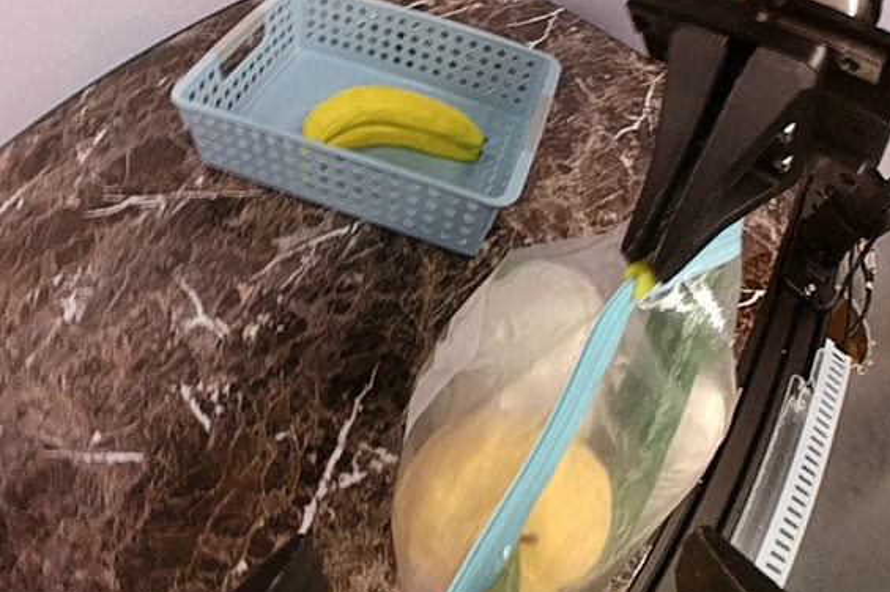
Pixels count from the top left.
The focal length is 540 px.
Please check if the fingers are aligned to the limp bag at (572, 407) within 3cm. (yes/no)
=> Yes
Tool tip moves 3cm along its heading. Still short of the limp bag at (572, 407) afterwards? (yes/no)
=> Yes
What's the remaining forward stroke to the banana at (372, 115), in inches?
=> 15.1
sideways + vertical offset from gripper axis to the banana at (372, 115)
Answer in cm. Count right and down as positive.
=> [-10.3, -3.5]
